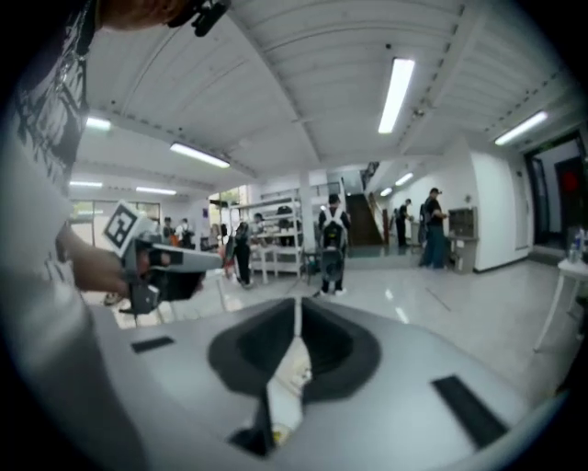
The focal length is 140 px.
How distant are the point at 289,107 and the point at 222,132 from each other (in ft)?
4.400

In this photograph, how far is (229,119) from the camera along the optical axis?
1.687m

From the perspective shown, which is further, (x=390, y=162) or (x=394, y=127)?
(x=390, y=162)

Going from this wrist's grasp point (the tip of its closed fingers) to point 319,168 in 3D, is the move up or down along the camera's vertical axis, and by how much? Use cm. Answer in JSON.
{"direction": "up", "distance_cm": 169.3}

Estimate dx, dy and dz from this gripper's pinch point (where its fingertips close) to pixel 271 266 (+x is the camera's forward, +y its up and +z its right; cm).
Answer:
(337.3, -85.5, -70.1)

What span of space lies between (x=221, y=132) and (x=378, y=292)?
12.841ft

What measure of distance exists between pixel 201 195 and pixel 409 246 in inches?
298.15

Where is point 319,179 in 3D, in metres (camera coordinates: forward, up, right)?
(7.848, 3.064, 1.220)

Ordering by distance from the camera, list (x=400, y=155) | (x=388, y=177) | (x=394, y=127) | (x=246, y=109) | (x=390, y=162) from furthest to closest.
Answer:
(x=388, y=177), (x=390, y=162), (x=400, y=155), (x=394, y=127), (x=246, y=109)

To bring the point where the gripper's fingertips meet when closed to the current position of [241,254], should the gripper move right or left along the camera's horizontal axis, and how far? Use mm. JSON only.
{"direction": "left", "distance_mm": 1164}

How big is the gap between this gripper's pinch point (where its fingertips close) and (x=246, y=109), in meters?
2.469

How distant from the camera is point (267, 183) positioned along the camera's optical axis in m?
5.804

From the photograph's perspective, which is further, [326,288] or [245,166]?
[245,166]

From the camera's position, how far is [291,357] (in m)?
1.046

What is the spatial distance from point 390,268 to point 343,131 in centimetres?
326.7

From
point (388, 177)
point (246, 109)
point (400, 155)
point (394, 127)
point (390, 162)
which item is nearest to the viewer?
point (246, 109)

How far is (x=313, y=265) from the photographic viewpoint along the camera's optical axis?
10.706 ft

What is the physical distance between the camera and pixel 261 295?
2.333 meters

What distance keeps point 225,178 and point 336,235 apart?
4.017 meters

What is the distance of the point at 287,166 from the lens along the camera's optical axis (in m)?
3.640

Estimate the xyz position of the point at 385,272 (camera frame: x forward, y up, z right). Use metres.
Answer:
(2.806, -0.955, 1.999)

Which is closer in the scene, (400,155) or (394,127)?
(394,127)

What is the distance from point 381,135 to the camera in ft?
7.481

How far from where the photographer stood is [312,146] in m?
2.550

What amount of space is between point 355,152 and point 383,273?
9.766ft

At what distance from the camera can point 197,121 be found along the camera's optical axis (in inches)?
60.38

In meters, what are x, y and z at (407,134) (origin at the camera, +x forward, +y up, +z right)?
(1.989, 1.939, 2.181)
